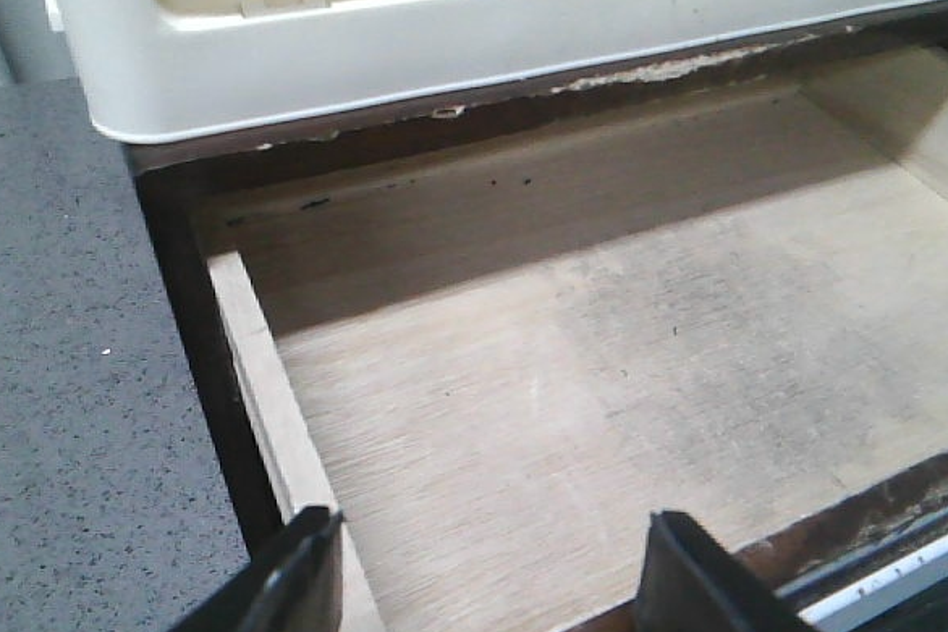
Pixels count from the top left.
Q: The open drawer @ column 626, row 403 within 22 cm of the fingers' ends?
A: Yes.
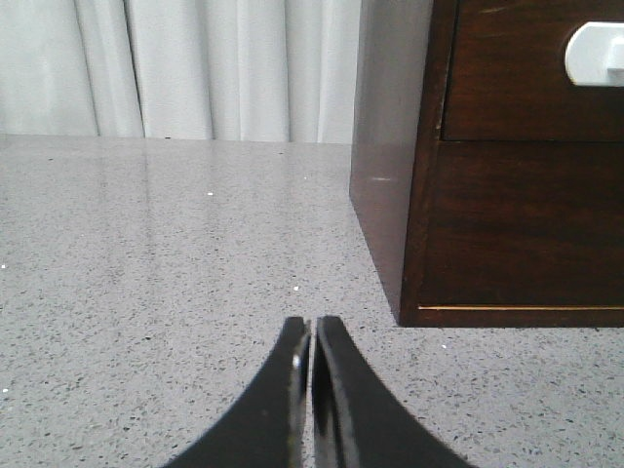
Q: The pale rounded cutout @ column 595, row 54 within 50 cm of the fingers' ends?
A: Yes.
